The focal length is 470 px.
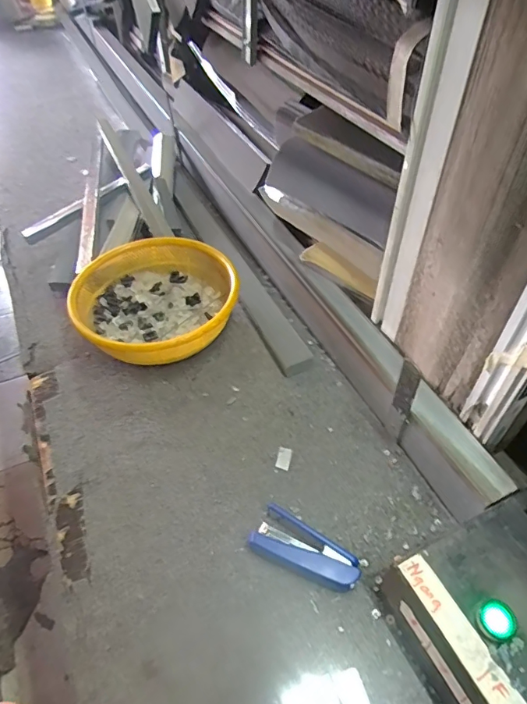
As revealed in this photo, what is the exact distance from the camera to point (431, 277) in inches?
18.46

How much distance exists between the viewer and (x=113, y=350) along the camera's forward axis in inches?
21.98

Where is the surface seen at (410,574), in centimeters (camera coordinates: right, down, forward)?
(12.5, 19.0, 39.8)

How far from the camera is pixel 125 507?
1.698ft

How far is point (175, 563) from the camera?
480 millimetres

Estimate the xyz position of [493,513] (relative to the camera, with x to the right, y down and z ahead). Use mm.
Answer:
(212, 148, 429)

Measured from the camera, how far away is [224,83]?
3.129 feet

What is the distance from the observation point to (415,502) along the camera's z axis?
1.695ft

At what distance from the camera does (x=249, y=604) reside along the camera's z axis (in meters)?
0.456

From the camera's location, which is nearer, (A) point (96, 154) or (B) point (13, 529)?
(A) point (96, 154)

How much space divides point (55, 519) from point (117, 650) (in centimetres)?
15.2

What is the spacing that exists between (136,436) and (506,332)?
0.422 meters

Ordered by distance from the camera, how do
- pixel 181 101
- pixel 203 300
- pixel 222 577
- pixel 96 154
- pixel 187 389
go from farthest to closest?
pixel 181 101 → pixel 96 154 → pixel 203 300 → pixel 187 389 → pixel 222 577

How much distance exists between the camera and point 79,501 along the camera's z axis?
523 mm

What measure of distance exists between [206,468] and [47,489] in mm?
183

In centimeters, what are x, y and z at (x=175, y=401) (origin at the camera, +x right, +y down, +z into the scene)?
(-11.5, 6.5, 61.4)

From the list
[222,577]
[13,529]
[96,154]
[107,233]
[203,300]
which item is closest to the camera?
[222,577]

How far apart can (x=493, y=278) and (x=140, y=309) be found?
1.569 feet

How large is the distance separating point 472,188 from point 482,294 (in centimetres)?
9.2

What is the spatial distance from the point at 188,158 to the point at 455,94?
76.9cm

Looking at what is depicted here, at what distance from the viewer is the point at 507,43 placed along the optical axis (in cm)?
31.2

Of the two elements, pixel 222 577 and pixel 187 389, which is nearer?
pixel 222 577

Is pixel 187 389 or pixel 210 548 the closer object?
pixel 210 548
